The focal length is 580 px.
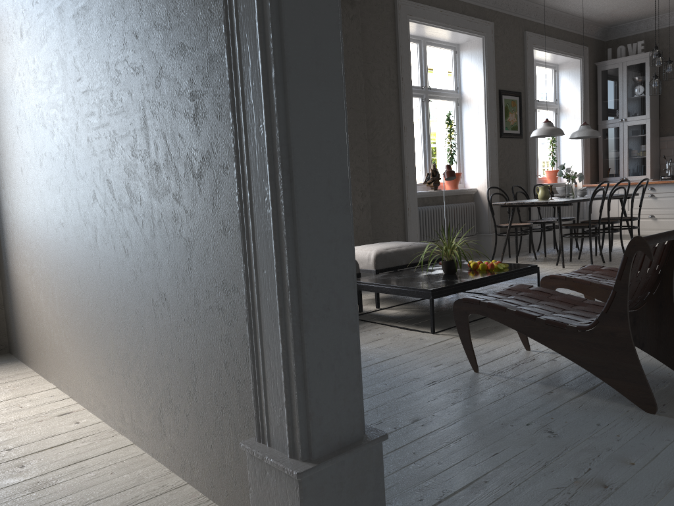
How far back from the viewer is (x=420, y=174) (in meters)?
12.5

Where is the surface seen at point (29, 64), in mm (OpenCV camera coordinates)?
(-1605, -906, 2811)

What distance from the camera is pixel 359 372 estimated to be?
1.51 metres

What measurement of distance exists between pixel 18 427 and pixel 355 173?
3.76 meters

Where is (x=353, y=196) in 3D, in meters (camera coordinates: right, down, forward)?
(-0.08, -0.55, 5.68)

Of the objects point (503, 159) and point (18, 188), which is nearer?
point (18, 188)

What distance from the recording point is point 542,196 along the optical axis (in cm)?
679

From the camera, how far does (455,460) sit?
2037 millimetres

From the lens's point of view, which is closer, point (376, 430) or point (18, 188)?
point (376, 430)

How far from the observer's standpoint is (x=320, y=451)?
1.43m

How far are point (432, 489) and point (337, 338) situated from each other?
720 mm

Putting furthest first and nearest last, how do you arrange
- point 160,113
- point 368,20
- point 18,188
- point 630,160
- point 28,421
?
point 630,160 > point 368,20 > point 18,188 > point 28,421 > point 160,113

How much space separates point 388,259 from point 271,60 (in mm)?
3507

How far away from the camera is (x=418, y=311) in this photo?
451cm

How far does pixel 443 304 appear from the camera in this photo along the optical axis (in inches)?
186

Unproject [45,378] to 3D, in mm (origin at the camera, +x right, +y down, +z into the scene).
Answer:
(-1784, 705, 3279)

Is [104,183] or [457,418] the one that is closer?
[104,183]

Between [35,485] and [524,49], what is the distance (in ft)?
25.1

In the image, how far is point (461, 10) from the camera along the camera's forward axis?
275 inches

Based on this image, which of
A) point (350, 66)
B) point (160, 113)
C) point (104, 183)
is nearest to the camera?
point (160, 113)

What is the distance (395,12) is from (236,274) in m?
5.40

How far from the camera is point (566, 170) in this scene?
22.0 feet

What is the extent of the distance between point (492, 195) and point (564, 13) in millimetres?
3141
